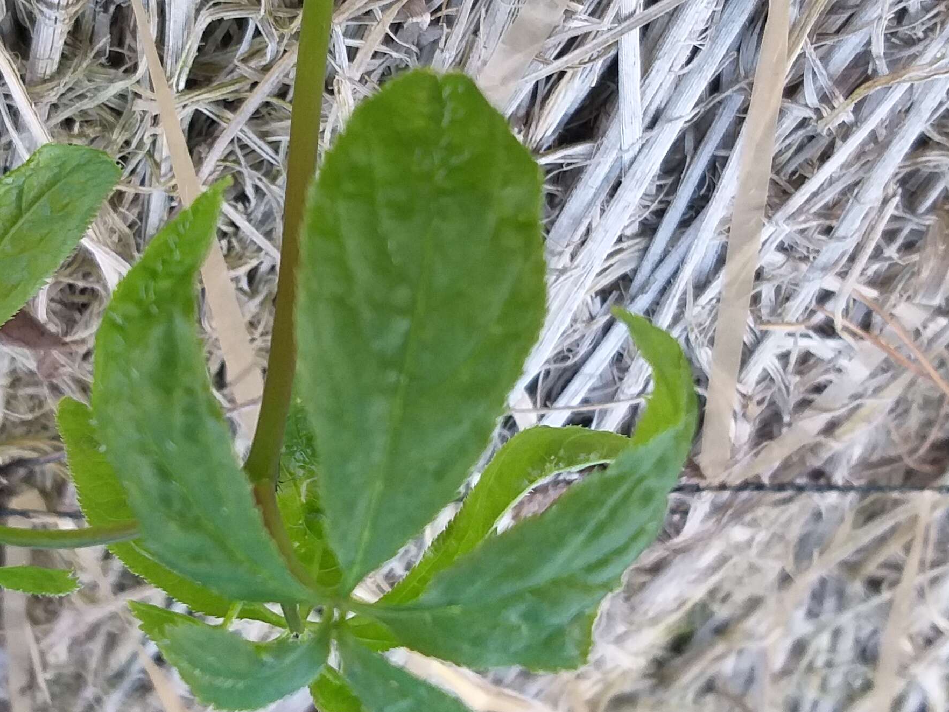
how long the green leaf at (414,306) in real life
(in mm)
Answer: 97mm
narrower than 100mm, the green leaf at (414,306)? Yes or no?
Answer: yes
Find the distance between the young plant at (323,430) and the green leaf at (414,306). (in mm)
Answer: 32mm
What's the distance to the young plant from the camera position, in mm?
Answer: 328mm
